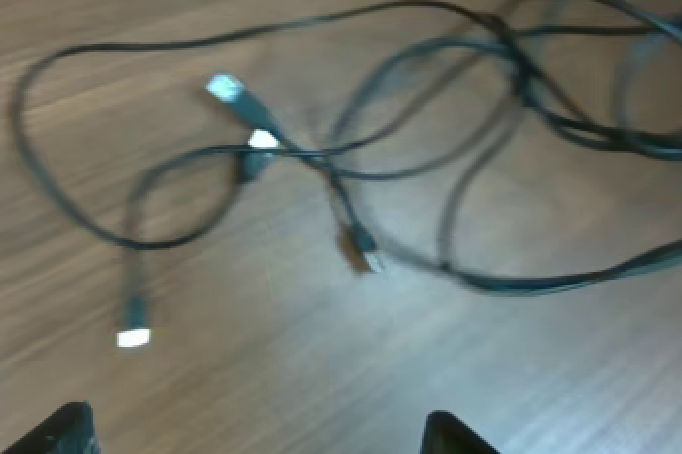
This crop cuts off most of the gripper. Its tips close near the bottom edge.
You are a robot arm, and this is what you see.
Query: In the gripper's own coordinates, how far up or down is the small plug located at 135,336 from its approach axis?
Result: Down by 128 mm
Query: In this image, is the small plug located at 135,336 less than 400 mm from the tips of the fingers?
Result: Yes
